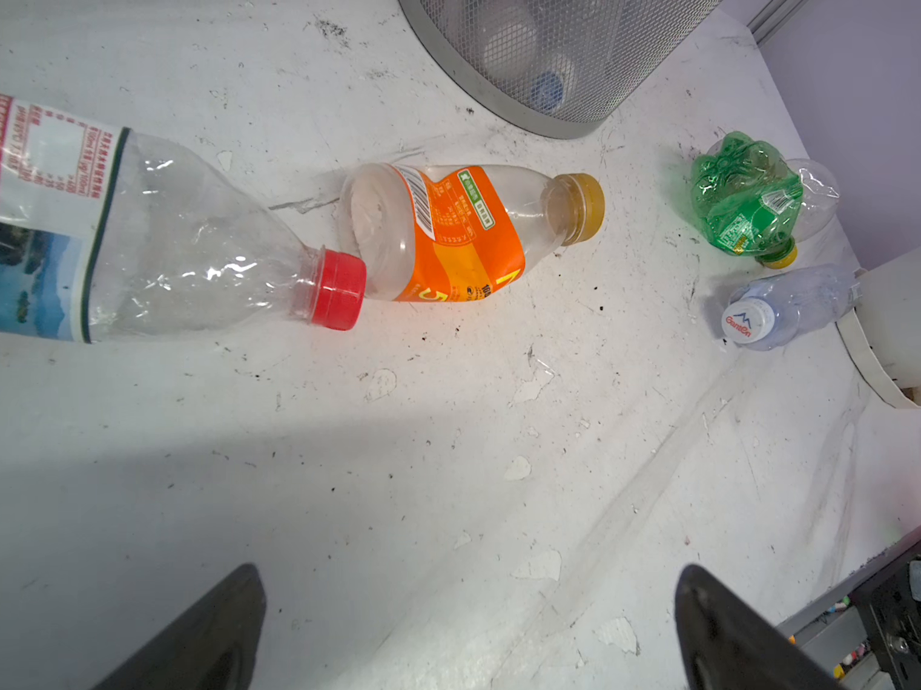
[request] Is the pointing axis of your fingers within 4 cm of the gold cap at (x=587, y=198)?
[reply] No
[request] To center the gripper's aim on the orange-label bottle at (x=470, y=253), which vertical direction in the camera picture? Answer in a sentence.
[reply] Going by the hand-eye camera, the hand must shift toward the orange-label bottle at (x=470, y=253) up.
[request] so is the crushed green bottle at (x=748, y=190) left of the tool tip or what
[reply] No
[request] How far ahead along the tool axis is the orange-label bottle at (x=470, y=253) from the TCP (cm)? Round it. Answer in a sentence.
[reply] Projected onto the approach axis, the distance from the fingertips to the orange-label bottle at (x=470, y=253) comes to 16 cm.
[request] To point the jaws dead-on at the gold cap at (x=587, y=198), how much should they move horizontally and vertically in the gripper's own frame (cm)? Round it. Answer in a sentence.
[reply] The sideways and vertical offset from the gripper's axis to the gold cap at (x=587, y=198) is 7 cm right and 6 cm up.
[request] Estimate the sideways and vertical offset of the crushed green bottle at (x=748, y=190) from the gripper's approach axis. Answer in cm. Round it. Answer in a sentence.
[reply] The in-plane displacement from the gripper axis to the crushed green bottle at (x=748, y=190) amounts to 24 cm right and 5 cm up.
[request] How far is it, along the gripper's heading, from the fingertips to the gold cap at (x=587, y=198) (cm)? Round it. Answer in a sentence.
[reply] Along the tool axis, the gold cap at (x=587, y=198) sits beyond the tool tip by 20 cm.
